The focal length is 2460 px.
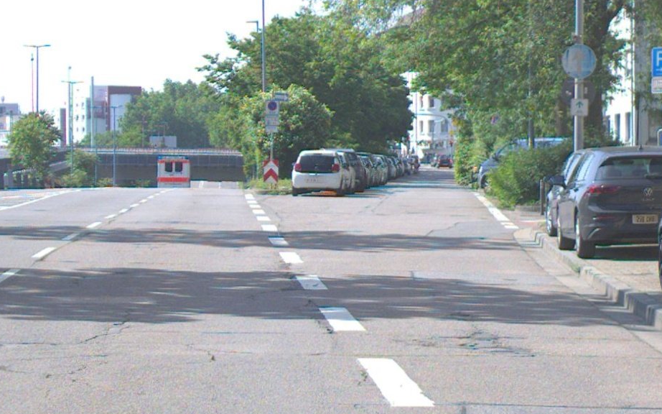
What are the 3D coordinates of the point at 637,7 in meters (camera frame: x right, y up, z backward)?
(7.23, 4.68, -58.12)

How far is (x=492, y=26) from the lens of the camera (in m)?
72.8

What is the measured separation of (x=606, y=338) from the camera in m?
19.9

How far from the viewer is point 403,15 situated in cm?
6049

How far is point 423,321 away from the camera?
2122cm

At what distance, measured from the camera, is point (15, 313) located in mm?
21124

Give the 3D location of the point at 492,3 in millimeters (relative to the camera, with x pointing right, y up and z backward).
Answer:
(4863, 6074, -73953)

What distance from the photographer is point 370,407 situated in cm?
1429

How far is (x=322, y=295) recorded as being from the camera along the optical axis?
81.7 ft

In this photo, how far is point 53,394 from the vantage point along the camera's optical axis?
48.2ft

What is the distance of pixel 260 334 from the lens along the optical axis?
64.8ft
